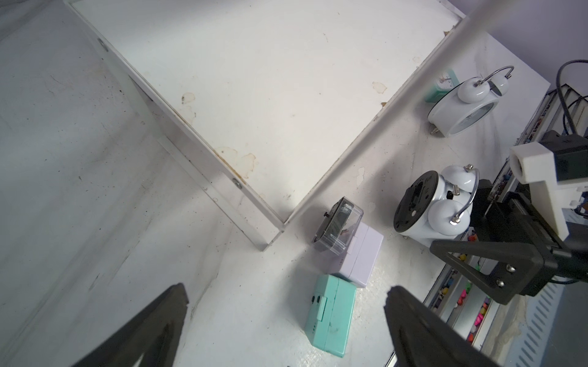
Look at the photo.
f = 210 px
Q: How far is the fingertip position from the mint green square alarm clock seen at (333, 297)?
Options: 2.9cm | 7.8cm | 12.7cm | 4.7cm
A: 12.7cm
